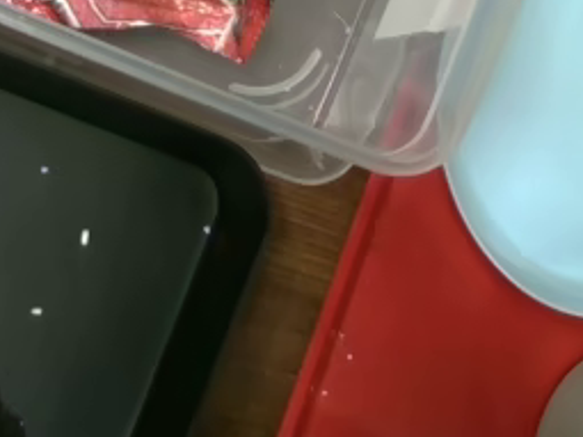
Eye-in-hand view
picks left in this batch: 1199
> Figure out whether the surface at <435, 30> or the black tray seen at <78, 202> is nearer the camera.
surface at <435, 30>
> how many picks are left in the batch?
There are 1199 picks left in the batch.
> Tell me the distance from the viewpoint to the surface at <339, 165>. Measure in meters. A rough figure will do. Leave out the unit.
0.29
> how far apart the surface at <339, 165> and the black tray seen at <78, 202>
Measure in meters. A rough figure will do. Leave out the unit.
0.10
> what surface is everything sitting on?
It looks like a brown wooden tabletop.
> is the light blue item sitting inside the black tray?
No, it's over on the right.
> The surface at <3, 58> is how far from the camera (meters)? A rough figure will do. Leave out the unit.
0.25
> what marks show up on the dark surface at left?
Small white specks
